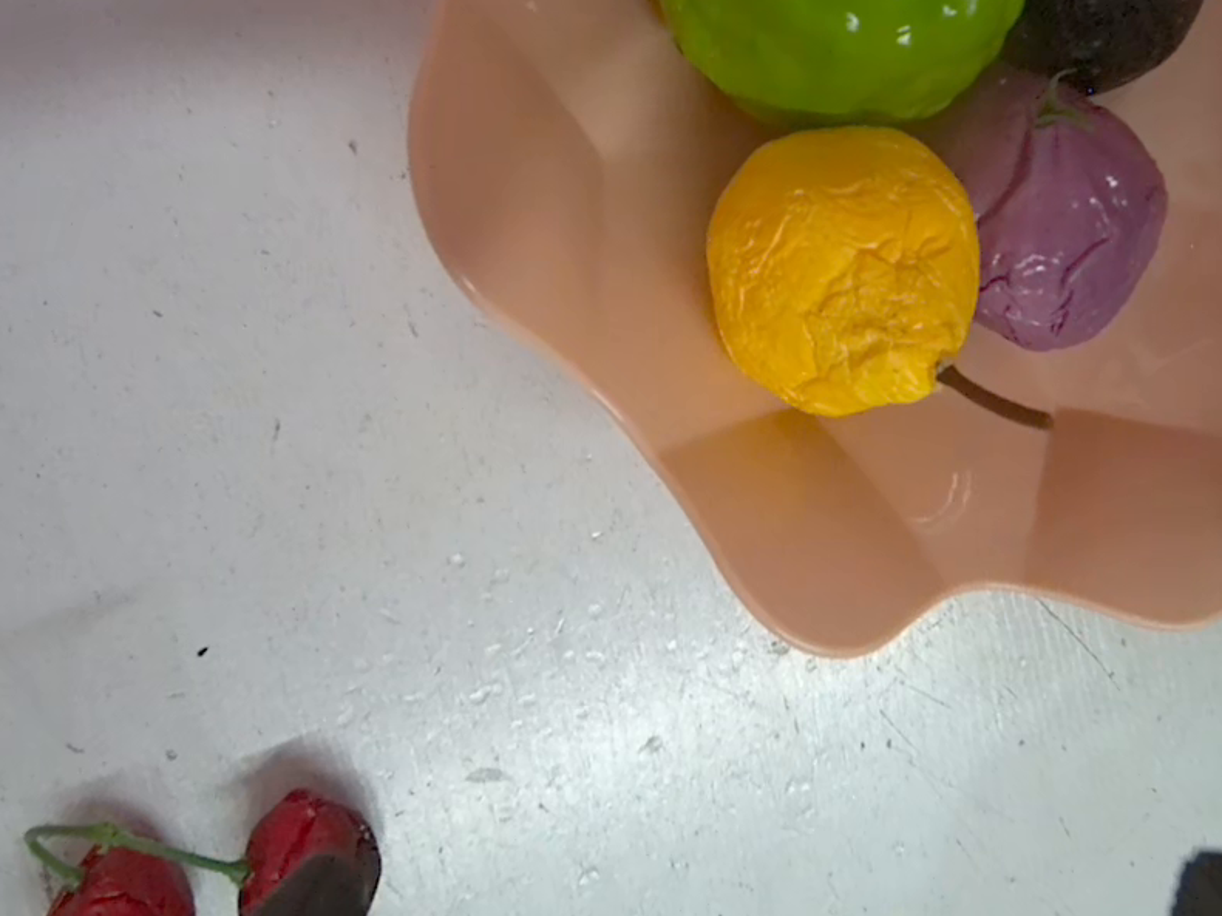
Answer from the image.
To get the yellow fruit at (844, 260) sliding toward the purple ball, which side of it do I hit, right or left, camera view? left
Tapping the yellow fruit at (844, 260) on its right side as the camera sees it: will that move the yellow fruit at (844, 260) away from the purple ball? yes
